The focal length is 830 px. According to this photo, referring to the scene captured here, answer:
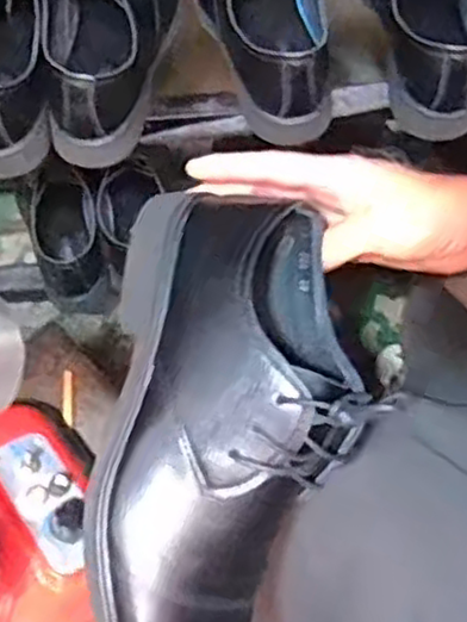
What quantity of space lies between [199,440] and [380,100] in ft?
1.35

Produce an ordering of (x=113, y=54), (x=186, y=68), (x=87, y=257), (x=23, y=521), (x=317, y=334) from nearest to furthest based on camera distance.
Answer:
(x=317, y=334) < (x=23, y=521) < (x=113, y=54) < (x=87, y=257) < (x=186, y=68)

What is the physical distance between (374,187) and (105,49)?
0.36m

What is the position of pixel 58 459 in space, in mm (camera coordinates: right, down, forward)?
(-130, 109, 637)

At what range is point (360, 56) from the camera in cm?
119.2

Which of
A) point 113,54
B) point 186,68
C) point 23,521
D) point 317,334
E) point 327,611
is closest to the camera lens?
point 317,334

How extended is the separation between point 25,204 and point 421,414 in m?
0.58

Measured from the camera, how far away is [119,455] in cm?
41.3

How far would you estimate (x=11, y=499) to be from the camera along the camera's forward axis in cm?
60.9

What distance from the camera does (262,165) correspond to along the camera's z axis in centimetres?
44.6

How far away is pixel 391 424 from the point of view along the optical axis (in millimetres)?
543

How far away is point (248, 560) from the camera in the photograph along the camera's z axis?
0.42m

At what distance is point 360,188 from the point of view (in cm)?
43.4

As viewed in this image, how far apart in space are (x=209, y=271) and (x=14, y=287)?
0.58m

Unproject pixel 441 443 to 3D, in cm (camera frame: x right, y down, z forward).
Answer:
(13.0, 8.1, 53.6)

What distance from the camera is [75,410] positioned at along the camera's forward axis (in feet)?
2.32

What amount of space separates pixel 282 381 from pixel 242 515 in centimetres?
6.6

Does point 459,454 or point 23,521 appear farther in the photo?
point 23,521

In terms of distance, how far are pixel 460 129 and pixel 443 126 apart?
0.02m

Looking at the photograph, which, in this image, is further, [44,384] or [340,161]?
[44,384]

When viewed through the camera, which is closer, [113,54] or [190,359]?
[190,359]

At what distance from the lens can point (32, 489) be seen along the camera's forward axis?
0.62 metres

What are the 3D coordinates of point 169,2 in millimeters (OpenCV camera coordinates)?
(-57, -273, 707)
